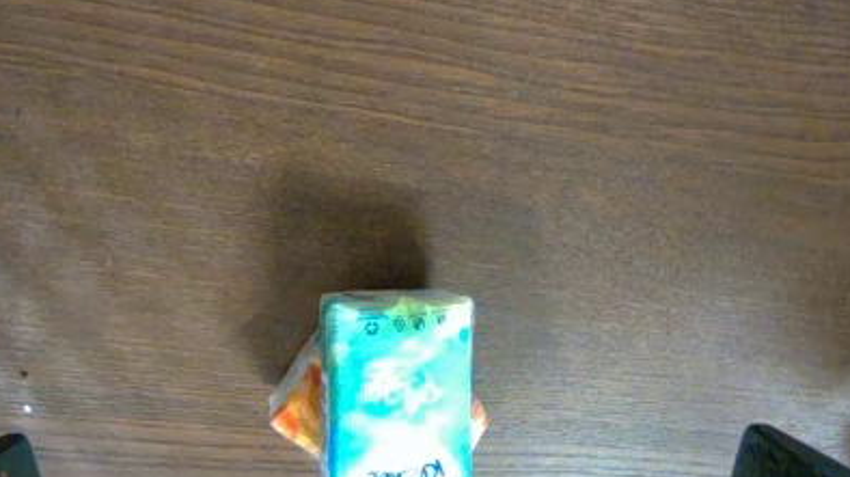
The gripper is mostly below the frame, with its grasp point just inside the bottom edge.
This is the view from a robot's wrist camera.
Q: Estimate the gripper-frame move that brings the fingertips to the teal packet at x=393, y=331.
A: 0.1 inches to the right; 2.6 inches down; 5.0 inches forward
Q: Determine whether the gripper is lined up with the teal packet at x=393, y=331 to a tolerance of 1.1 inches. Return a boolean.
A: false
